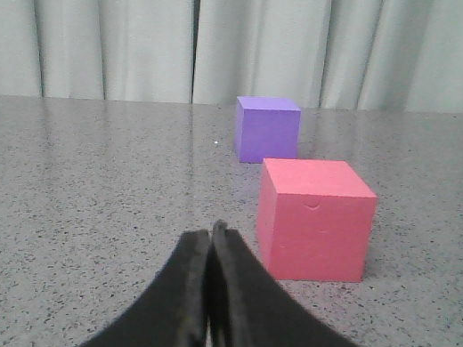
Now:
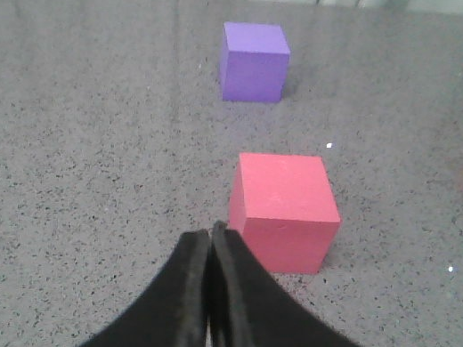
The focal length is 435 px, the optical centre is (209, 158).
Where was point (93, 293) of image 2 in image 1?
[112, 295]
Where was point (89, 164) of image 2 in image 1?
[110, 202]
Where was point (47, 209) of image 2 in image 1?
[66, 233]
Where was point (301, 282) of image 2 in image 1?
[344, 288]
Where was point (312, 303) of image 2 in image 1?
[360, 305]
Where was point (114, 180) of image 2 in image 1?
[135, 213]
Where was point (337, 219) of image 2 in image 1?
[373, 195]
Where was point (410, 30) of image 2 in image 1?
[410, 122]
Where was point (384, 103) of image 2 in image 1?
[399, 164]
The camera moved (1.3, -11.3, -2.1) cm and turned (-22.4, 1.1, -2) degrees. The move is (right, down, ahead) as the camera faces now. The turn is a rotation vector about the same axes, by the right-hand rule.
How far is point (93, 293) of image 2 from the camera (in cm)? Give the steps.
In image 1: (112, 295)
Lens distortion: small
Without the rotation = (112, 295) rotated by (22.4, -1.1, 2) degrees = (106, 117)
Parallax in y = 117 - 293 = -176 px
Pixels from centre = 117 - 158 = -41 px
Depth = (focal length * move down - pixels from centre * move ahead) / parallax = (435 * (-11.3) - (-41) * (-2.1)) / (-176) = (-4915.5 - 86.1) / (-176) = -5001.6 / (-176) = 28.4 cm
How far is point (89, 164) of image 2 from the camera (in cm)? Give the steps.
In image 1: (110, 202)
Lens distortion: small
Without the rotation = (110, 202) rotated by (22.4, -1.1, 2) degrees = (98, 24)
Parallax in y = 24 - 164 = -140 px
Pixels from centre = 24 - 158 = -134 px
Depth = (focal length * move down - pixels from centre * move ahead) / parallax = (435 * (-11.3) - (-134) * (-2.1)) / (-140) = (-4915.5 - 281.4) / (-140) = -5196.9 / (-140) = 37.1 cm
